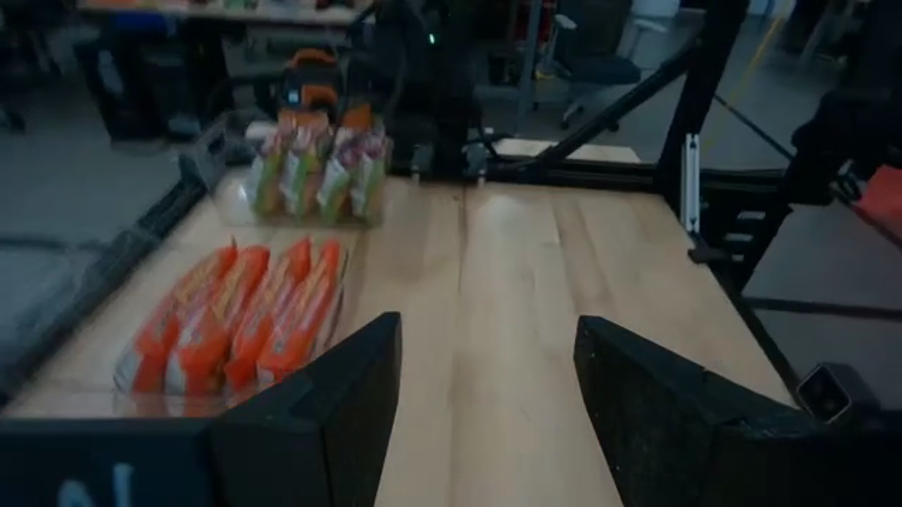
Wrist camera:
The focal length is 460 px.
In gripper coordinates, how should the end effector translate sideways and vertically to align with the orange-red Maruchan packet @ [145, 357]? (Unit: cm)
It's 23.0 centimetres left and 12.1 centimetres down.
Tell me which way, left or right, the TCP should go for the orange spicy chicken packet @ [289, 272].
Pretty sure it's left.
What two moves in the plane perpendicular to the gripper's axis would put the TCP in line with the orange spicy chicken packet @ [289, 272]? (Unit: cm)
Go 15.2 centimetres left and 9.0 centimetres down.
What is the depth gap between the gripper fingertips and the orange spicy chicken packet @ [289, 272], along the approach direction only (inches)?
It's 10.5 inches.
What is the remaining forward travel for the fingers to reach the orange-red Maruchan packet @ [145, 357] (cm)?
Around 18.0 centimetres to go.
